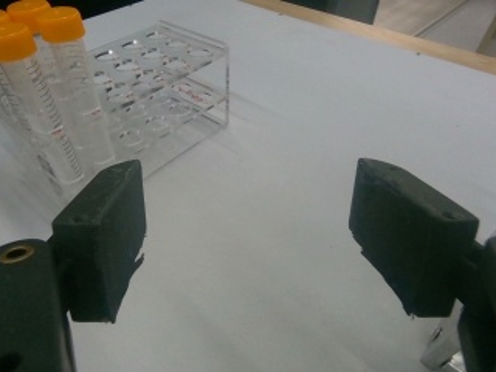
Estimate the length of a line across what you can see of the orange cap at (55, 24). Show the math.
True size: about 1.9 cm
Edges: (40, 27), (81, 21)
Size in pixels = sqrt((81 - 40)^2 + (27 - 21)^2) = 41 px
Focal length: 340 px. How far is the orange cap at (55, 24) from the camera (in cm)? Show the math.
Depth = focal length * true size / size in pixels = 340 * 1.9 / 41 = 15.8 cm
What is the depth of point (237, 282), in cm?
19.4
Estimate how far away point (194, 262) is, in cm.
20.3
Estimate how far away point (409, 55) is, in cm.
39.3
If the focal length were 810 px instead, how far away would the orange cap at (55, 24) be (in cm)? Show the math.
Depth = focal length * true size / size in pixels = 810 * 1.9 / 41 = 37.5 cm
